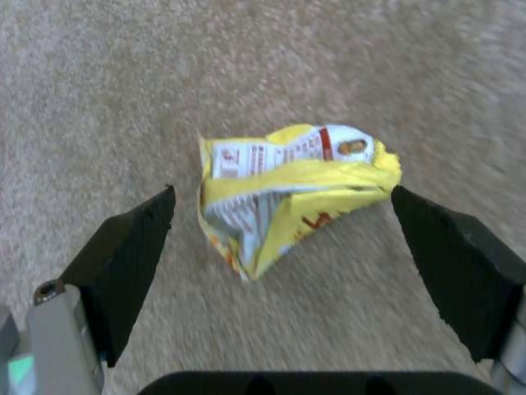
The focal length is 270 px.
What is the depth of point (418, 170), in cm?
13.3
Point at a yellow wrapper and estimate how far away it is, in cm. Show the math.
Position in the image: (269, 190)
Edge pixels: (201, 225), (357, 129)
Apparent size = √((357 − 201)² + (225 − 129)²) = 183 px
Real size ≈ 9.1 cm
Depth = focal length × real size ÷ apparent size = 270 × 9.1 ÷ 183 = 13.4 cm
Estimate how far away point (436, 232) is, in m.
0.092
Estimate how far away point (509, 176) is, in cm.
11.9
